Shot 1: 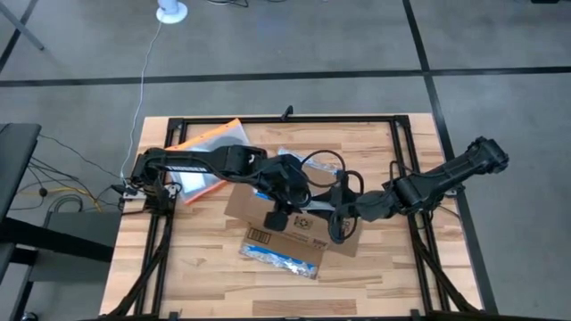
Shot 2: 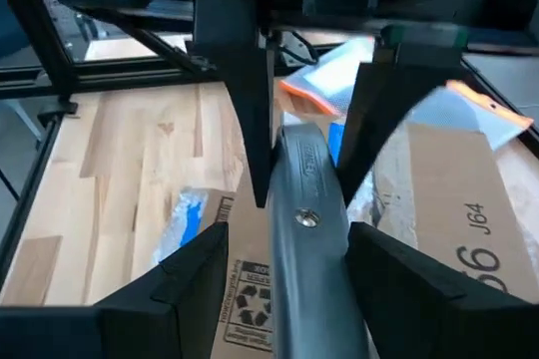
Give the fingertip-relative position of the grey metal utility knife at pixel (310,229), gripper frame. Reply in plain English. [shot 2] 8 mm right, 0 mm up and 3 mm forward to reach the grey metal utility knife at pixel (310,229).
